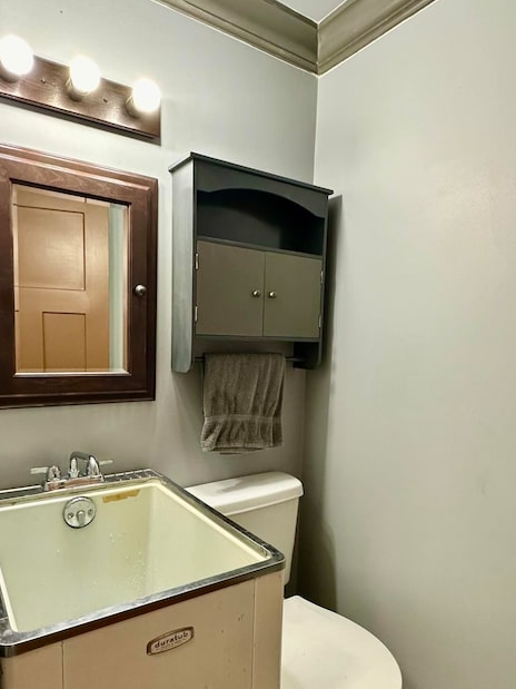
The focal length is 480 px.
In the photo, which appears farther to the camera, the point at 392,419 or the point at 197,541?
the point at 392,419

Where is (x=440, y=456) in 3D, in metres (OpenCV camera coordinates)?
(0.54, 0.33, 1.37)

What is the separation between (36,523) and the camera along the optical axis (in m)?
1.25

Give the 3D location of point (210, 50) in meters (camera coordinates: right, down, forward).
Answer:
(-0.15, -0.95, 1.68)

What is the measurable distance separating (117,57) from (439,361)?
4.25ft

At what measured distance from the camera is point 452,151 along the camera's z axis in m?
1.39

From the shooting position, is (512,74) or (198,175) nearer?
(512,74)

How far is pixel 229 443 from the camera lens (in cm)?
162

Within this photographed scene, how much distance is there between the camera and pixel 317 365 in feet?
5.91

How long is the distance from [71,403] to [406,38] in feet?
4.91

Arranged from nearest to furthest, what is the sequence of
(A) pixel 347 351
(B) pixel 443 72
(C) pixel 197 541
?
1. (C) pixel 197 541
2. (B) pixel 443 72
3. (A) pixel 347 351

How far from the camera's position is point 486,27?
1317 millimetres

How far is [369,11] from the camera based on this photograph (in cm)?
163

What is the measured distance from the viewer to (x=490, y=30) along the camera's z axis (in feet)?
4.29

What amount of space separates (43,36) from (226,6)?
60 cm

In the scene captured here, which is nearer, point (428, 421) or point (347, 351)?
point (428, 421)

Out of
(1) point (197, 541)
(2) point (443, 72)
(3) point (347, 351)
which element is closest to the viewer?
(1) point (197, 541)

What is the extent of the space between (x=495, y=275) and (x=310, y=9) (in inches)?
45.8

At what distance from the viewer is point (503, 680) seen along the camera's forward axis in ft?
3.80

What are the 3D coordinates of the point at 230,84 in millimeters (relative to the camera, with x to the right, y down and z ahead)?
(-88, -865, 1717)

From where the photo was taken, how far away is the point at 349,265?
1.73 meters

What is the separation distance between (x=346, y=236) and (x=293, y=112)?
20.0 inches

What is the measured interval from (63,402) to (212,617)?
81 centimetres
